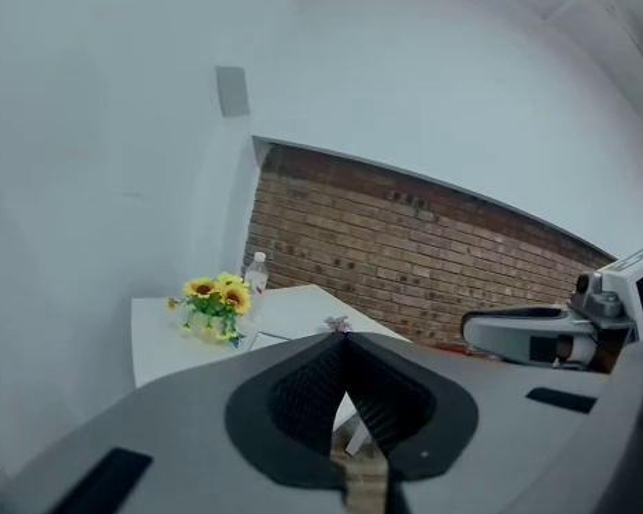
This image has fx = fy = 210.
Compare the depth of the point at (331,136) and the point at (268,343). Which is farther? Tell me briefly.

My answer is the point at (331,136).

Which one's nearer, the point at (229,159) or the point at (285,361)? Tell me briefly.

The point at (285,361).

Which is closer to the camera if you compare the point at (475,204) and the point at (255,314)? Tell me briefly.

the point at (255,314)

Guess how far the point at (499,188) is from the lens. Tell me briefly.

Maybe 76.0 centimetres.

